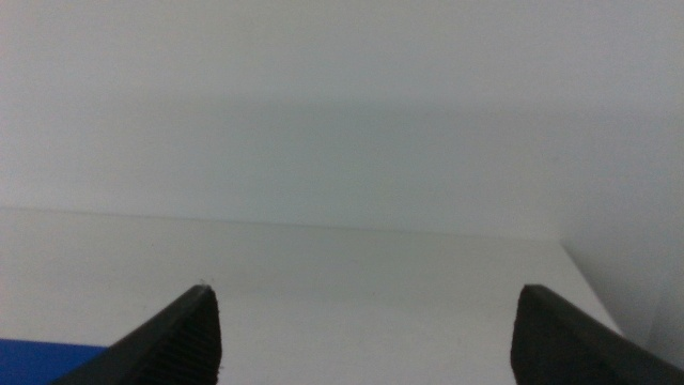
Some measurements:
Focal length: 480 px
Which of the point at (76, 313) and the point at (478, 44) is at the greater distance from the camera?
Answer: point at (478, 44)
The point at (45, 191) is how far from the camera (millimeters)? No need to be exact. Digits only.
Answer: 693
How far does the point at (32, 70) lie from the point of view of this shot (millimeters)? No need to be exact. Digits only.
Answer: 630
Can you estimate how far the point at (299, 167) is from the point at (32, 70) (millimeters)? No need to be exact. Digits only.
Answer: 369
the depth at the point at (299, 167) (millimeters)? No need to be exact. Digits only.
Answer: 643
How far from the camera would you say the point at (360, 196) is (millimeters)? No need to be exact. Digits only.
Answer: 650
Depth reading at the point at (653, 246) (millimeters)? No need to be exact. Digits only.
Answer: 636
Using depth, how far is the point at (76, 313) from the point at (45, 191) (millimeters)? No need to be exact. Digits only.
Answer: 305
